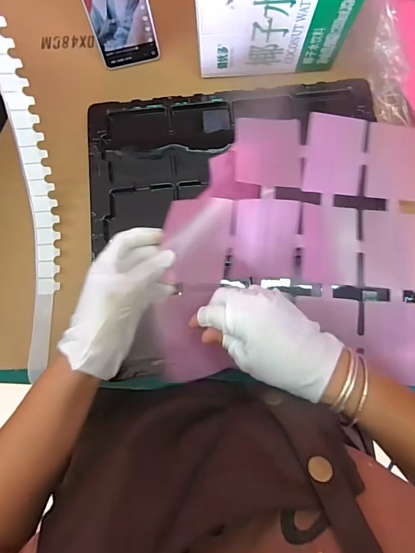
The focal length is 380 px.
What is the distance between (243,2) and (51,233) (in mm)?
342

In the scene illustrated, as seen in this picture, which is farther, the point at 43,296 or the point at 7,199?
the point at 7,199

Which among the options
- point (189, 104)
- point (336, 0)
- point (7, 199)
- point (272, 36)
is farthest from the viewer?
point (7, 199)

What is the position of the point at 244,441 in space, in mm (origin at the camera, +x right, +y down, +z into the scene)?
(29, 116, 315)

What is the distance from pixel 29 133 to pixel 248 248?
10.68 inches

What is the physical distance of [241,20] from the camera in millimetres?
377

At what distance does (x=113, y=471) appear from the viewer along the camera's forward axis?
32.0 cm

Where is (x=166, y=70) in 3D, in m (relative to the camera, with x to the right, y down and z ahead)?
(-0.060, -0.305, 0.515)

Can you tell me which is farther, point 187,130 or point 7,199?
point 187,130

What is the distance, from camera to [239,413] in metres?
0.347

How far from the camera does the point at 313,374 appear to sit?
1.154 ft

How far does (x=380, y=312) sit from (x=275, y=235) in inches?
5.89

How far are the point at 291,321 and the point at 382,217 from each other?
186 mm

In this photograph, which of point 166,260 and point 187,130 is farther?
point 187,130

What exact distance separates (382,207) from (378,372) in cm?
18.4

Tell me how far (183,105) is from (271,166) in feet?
0.507

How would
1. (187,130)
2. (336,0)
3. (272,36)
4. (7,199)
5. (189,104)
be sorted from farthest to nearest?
(187,130), (7,199), (189,104), (272,36), (336,0)

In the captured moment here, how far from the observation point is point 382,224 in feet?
1.456

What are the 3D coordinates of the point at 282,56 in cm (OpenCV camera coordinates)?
(9.6, -28.3, 44.0)

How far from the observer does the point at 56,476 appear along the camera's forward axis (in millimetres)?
393

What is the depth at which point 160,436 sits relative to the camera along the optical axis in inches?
14.57

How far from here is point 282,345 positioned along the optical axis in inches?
13.74

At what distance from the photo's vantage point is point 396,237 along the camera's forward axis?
0.443 m
